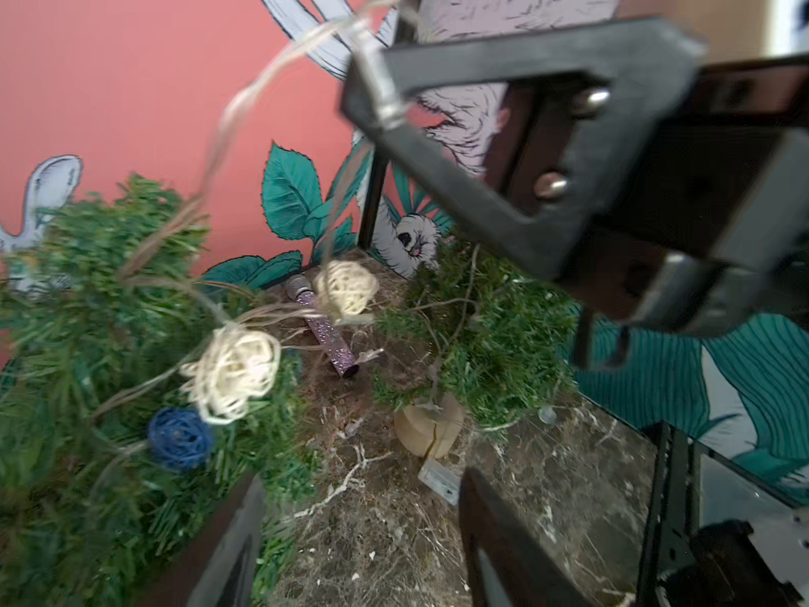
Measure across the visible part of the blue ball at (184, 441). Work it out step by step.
True size ≈ 2.9 cm
Edge pixels: (164, 408), (198, 465)
Size in pixels = √((198 - 164)² + (465 - 408)²) = 66 px
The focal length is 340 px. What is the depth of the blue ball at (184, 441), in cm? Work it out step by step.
Distance from the camera = focal length · true size / size in pixels = 340 · 2.9 / 66 = 14.9 cm
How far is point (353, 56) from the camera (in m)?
0.086
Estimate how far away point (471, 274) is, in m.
0.352
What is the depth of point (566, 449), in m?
0.553
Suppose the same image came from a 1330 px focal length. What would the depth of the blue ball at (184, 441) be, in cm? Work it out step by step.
Distance from the camera = focal length · true size / size in pixels = 1330 · 2.9 / 66 = 58.4 cm
